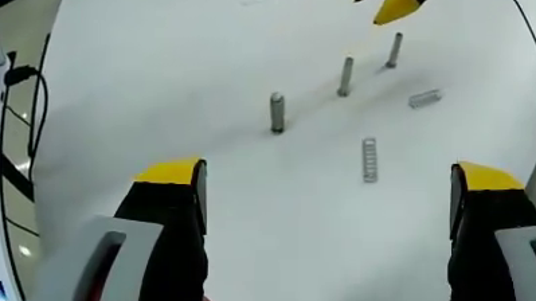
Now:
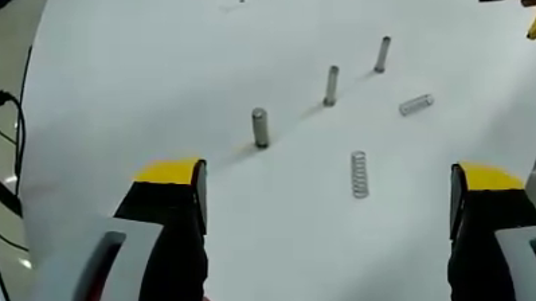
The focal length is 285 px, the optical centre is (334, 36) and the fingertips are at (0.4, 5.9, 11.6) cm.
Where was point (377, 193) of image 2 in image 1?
[386, 179]
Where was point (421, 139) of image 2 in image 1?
[429, 131]
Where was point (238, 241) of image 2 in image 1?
[250, 225]
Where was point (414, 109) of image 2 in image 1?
[423, 103]
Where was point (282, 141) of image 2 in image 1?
[297, 127]
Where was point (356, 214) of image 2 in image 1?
[365, 201]
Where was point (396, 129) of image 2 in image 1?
[406, 121]
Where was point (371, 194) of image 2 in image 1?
[380, 179]
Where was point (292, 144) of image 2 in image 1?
[306, 130]
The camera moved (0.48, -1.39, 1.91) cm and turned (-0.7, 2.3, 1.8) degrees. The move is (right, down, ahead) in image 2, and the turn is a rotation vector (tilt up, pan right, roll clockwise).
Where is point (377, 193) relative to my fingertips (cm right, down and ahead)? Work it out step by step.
In image 1: (386, 179)
Lens distortion: too large to triangulate
Estimated depth ≈ 25.7 cm
Right of the camera ≈ 4.4 cm
Down from the camera ≈ 16.1 cm
From the fingertips = (right, down, depth) − fingertips = (4.4, 16.1, 25.7) − (0.4, 5.9, 11.6) = (4.0, 10.2, 14.1) cm
Between the fingers? no
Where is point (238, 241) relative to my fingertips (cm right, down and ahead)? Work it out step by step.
In image 1: (250, 225)
Lens distortion: too large to triangulate
Estimated depth ≈ 19.9 cm
Right of the camera ≈ -8.7 cm
Down from the camera ≈ 18.7 cm
From the fingertips = (right, down, depth) − fingertips = (-8.7, 18.7, 19.9) − (0.4, 5.9, 11.6) = (-9.1, 12.8, 8.3) cm
Between the fingers? no
